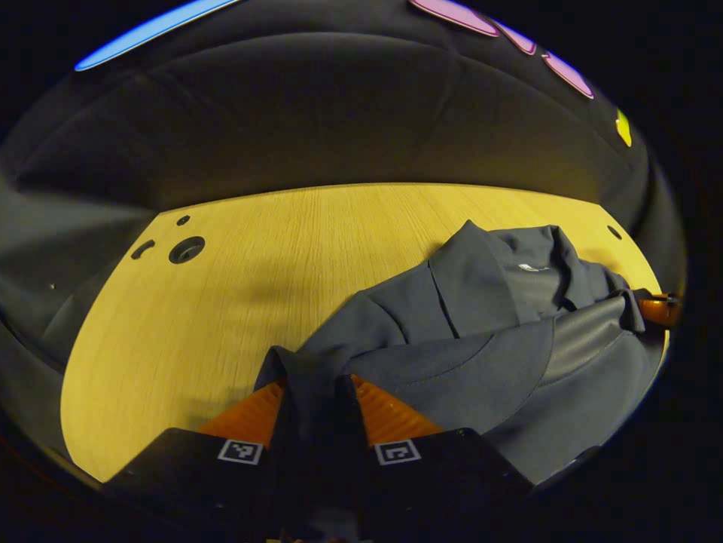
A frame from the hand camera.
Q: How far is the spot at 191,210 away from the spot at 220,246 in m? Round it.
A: Approximately 0.14 meters.
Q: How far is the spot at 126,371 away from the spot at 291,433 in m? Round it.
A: Approximately 0.19 meters.
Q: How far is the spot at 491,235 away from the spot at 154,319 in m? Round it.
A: Approximately 0.36 meters.
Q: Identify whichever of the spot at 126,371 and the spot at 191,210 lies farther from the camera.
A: The spot at 191,210.
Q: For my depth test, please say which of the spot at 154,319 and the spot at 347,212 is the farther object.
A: The spot at 347,212.
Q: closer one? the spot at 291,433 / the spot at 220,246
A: The spot at 291,433.
